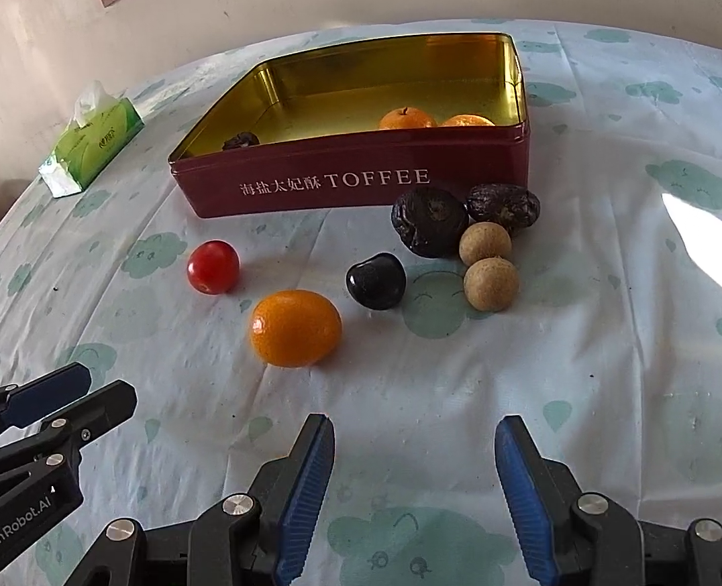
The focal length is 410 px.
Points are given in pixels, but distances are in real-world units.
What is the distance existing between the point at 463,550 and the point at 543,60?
16.69 inches

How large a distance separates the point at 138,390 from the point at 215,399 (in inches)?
2.28

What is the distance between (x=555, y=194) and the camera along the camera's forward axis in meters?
0.218

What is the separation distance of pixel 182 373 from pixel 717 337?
0.273 meters

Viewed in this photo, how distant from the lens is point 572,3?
1.523 feet

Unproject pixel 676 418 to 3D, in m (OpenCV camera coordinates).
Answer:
(0.128, 0.050, 0.127)

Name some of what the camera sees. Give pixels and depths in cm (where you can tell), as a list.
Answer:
- green tissue box [91,140]: 41.1 cm
- black fruit [376,281]: 18.5 cm
- red tomato [213,265]: 21.8 cm
- red toffee tin [349,180]: 23.5 cm
- dark fruit [240,140]

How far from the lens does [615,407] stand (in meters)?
0.138

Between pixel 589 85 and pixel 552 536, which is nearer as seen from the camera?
pixel 552 536

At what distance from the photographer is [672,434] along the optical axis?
12.4cm

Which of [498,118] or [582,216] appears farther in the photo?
[498,118]

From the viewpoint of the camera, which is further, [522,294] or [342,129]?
[342,129]

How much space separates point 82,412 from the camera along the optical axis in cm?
14.3

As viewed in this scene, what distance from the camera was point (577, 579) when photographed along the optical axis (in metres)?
0.053

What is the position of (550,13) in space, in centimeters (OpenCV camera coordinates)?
(27.9, -45.2, 49.4)

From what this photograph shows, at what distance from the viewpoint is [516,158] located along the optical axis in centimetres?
19.9

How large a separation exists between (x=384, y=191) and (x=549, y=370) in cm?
13.7

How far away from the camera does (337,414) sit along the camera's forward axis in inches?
6.70
